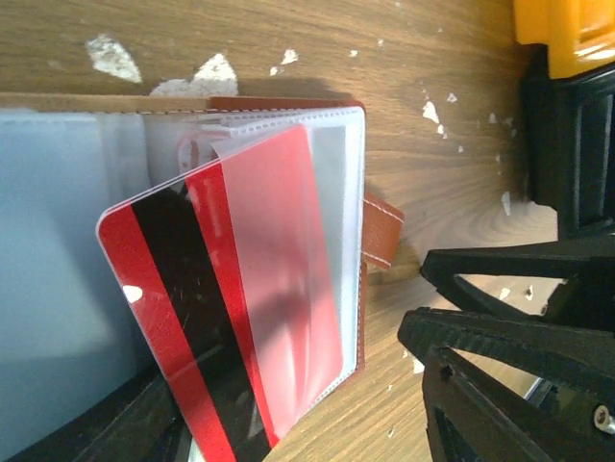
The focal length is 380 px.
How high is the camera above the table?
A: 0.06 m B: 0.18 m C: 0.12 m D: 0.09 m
D
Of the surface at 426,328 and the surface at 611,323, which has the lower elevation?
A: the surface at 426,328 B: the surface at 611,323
A
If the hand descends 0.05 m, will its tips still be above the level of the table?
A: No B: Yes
A
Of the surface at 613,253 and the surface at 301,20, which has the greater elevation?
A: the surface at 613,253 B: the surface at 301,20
A
